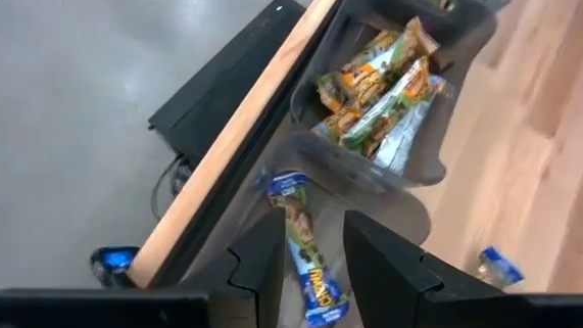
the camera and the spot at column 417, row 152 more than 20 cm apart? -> yes
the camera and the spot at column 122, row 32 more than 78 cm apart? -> yes
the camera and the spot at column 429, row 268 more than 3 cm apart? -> yes
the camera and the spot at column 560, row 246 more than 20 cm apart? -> yes
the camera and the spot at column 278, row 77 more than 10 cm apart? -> yes
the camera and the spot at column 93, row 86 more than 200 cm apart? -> no
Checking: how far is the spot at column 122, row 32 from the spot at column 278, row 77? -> 124.3 cm
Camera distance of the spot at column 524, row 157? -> 38.2 cm
